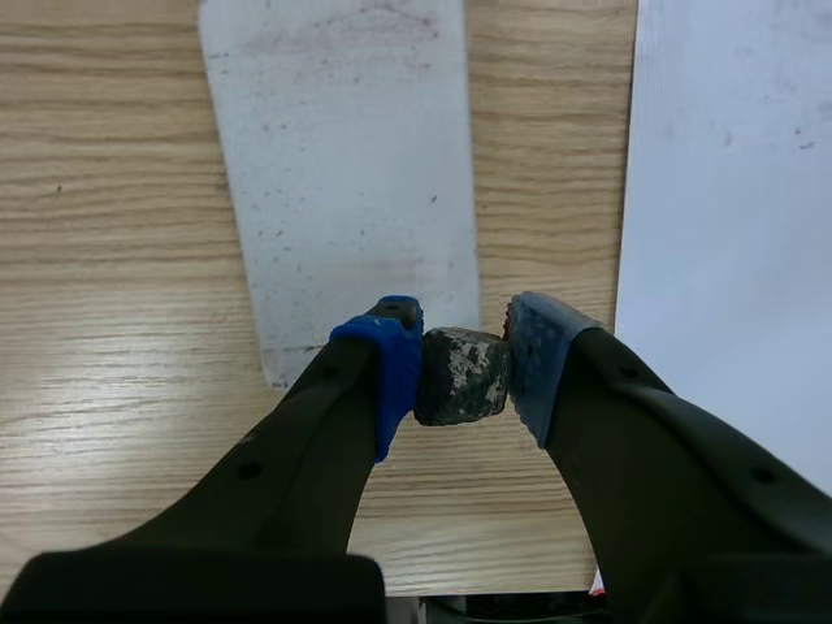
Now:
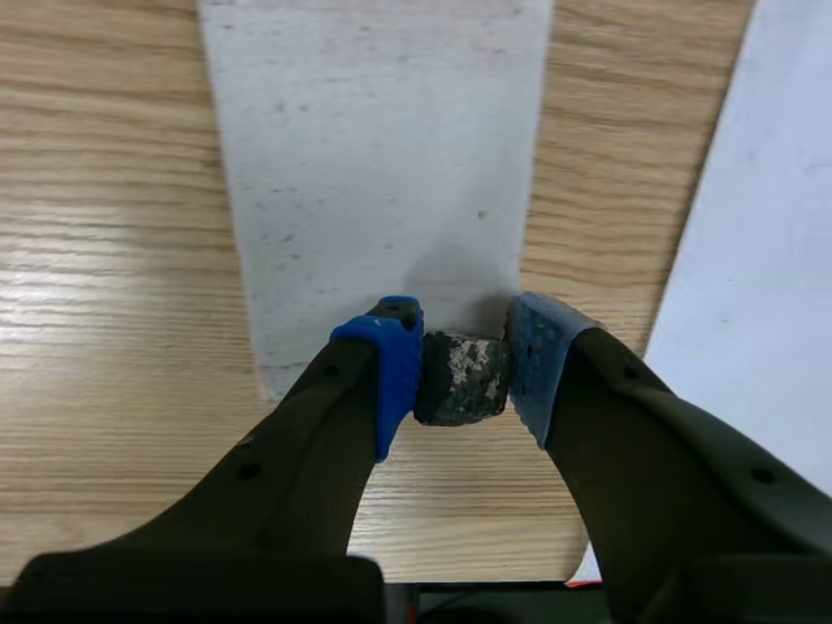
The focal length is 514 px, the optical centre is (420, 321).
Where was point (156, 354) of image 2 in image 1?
[182, 357]
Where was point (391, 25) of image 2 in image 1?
[343, 56]
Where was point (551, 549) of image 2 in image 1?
[567, 551]
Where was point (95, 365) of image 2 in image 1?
[133, 372]
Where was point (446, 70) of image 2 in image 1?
[389, 85]
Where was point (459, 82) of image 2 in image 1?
[400, 93]
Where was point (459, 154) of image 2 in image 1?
[409, 149]
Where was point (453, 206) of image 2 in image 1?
[409, 193]
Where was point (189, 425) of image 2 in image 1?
[211, 426]
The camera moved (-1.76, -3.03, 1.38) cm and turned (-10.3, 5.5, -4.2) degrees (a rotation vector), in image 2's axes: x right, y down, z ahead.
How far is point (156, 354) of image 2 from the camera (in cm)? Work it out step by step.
In image 1: (182, 357)
Lens distortion: small
Corrected for the turn = (182, 357) rotated by (10.3, -5.5, 4.2) degrees = (118, 243)
Disparity in y = 243 - 354 = -111 px
Pixels from centre = 243 - 321 = -78 px
Depth = (focal length · move down - pixels from centre · move ahead) / disparity = (514 · (-3.03) - (-78) · 1.38) / (-111) = (-1557.42 - (-107.64)) / (-111) = -1449.78 / (-111) = 13.1 cm
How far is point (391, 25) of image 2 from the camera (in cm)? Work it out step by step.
In image 1: (343, 56)
Lens distortion: small
Corrected for the turn = (343, 56) rotated by (10.3, -5.5, 4.2) degrees = (305, -89)
Disparity in y = -89 - 25 = -114 px
Pixels from centre = -89 - 321 = -410 px
Depth = (focal length · move down - pixels from centre · move ahead) / disparity = (514 · (-3.03) - (-410) · 1.38) / (-114) = (-1557.42 - (-565.8)) / (-114) = -991.62 / (-114) = 8.7 cm
